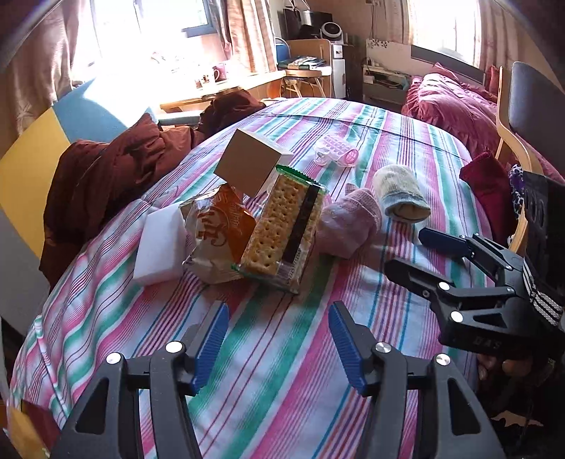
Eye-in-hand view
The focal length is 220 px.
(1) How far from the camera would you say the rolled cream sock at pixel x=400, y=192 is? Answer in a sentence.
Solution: Judging by eye, the rolled cream sock at pixel x=400, y=192 is 0.190 m from the camera.
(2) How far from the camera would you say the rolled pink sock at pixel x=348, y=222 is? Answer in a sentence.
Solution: Judging by eye, the rolled pink sock at pixel x=348, y=222 is 0.175 m from the camera.
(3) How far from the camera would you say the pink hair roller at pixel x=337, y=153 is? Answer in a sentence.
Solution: Judging by eye, the pink hair roller at pixel x=337, y=153 is 0.277 m from the camera.
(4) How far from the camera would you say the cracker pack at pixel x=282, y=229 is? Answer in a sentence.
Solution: Judging by eye, the cracker pack at pixel x=282, y=229 is 0.175 m from the camera.
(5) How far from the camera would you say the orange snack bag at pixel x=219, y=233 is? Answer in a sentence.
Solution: Judging by eye, the orange snack bag at pixel x=219, y=233 is 0.185 m from the camera.
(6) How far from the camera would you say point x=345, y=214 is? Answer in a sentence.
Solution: Judging by eye, point x=345, y=214 is 0.177 m from the camera.
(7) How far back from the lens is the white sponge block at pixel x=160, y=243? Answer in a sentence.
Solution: In camera coordinates, the white sponge block at pixel x=160, y=243 has a depth of 0.211 m.
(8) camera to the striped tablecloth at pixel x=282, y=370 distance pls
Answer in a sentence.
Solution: The striped tablecloth at pixel x=282, y=370 has a depth from the camera of 0.142 m.
